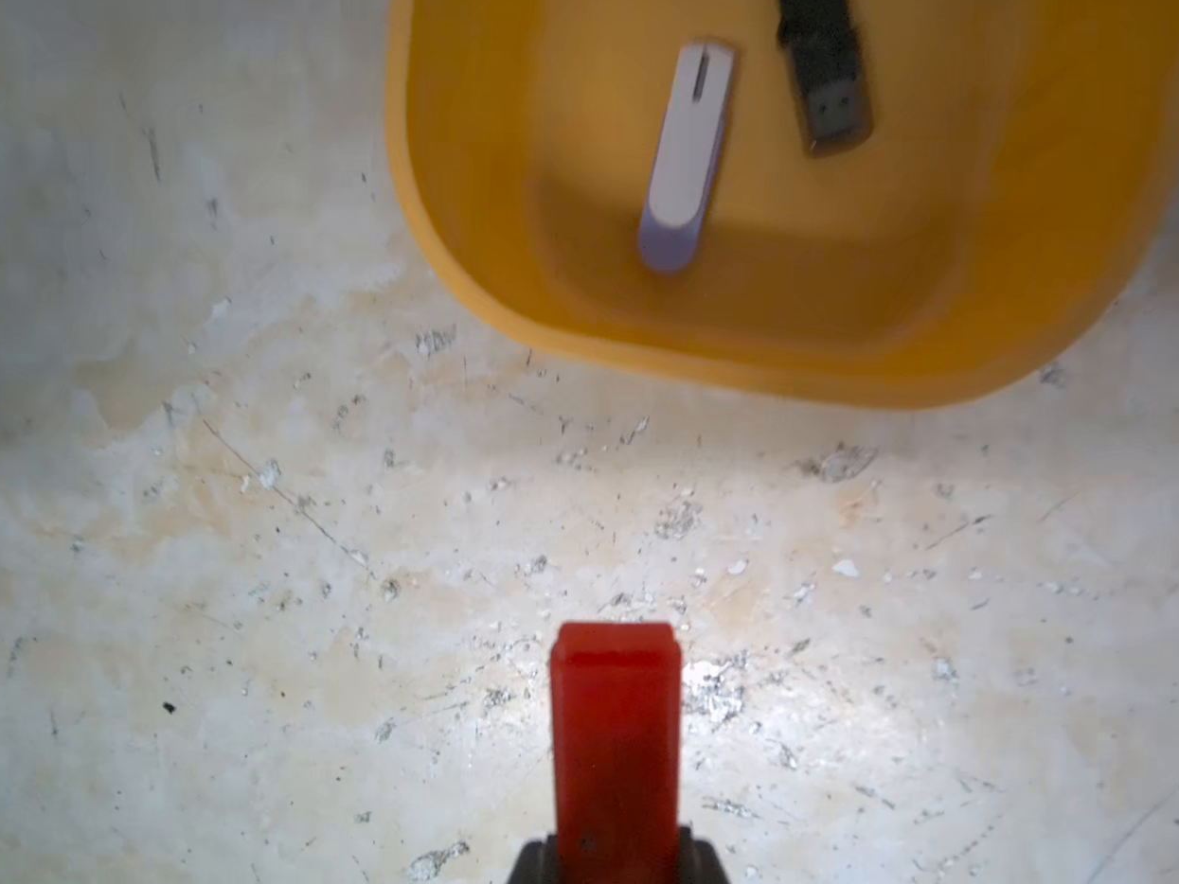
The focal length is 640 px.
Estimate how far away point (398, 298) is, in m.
0.210
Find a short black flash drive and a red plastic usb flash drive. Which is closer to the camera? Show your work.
Short black flash drive: at (823, 68), depth: about 17.3 cm
Red plastic usb flash drive: at (615, 737), depth: about 7.3 cm
Comparison: 7.3 < 17.3
Closer: red plastic usb flash drive
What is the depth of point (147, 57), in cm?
21.0
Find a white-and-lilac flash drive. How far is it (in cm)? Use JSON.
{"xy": [687, 149], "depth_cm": 18.3}
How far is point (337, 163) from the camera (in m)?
0.206
